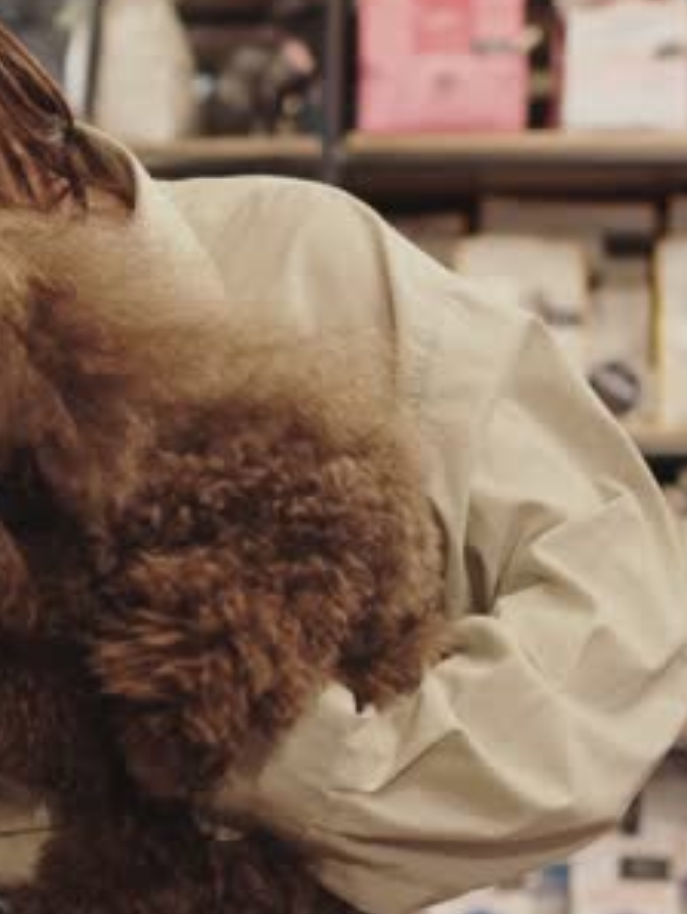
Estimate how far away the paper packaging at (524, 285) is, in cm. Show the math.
Edges: (453, 251), (588, 354)
True size ≈ 25.6 cm
Size in pixels = √((588 - 453)² + (354 - 251)²) = 170 px
Focal length ≈ 2170 px
Distance = focal length · true size / size in pixels = 2170 · 25.6 / 170 = 326.8 cm
